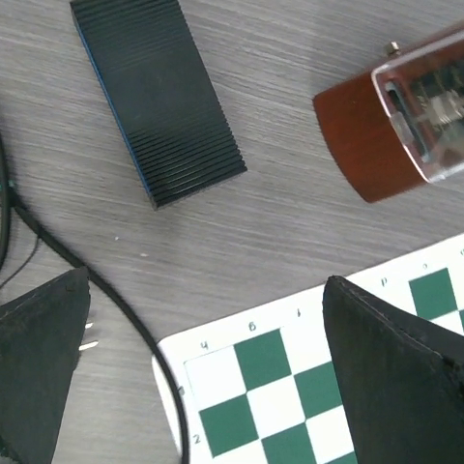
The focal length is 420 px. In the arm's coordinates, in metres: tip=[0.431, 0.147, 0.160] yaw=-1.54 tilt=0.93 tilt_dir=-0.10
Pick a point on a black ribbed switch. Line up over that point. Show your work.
Black ribbed switch: at (133, 31)
Spot straight below the gripper: (169, 263)
Error right in the picture ~ -0.026 m
Error up in the picture ~ 0.148 m
Picture right, in the arm's axes = (cos(yaw), sin(yaw)) = (cos(-1.54), sin(-1.54)) = (0.031, -1.000)
Picture up, in the arm's axes = (-sin(yaw), cos(yaw)) = (1.000, 0.031)
Move = error right * picture right + error up * picture up = -0.026 * (0.031, -1.000) + 0.148 * (1.000, 0.031) = (0.147, 0.031) m
Target = tip + move = (0.431, 0.147) + (0.147, 0.031) = (0.578, 0.178) m
Length of the move = sqrt(0.147**2 + 0.031**2) = 0.150 m
Already lined up (within 0.02 m)? 0.150 >= 0.02, so no
